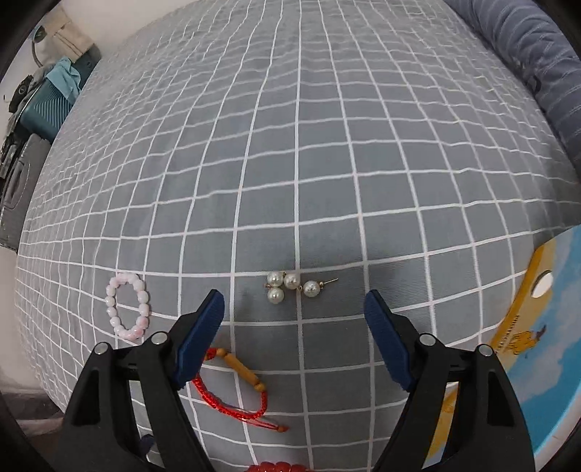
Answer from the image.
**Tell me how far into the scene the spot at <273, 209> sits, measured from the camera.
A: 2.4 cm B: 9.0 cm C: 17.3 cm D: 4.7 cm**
C

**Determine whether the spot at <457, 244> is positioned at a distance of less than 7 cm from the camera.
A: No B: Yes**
A

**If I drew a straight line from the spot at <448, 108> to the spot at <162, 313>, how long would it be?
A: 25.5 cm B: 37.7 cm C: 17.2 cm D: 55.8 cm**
B

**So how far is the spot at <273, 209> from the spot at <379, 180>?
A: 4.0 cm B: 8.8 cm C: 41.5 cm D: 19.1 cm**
B

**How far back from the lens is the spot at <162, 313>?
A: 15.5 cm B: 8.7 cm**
A

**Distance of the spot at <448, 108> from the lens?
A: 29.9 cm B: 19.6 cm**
B

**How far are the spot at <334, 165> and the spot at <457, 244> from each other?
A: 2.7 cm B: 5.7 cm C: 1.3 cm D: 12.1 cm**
D

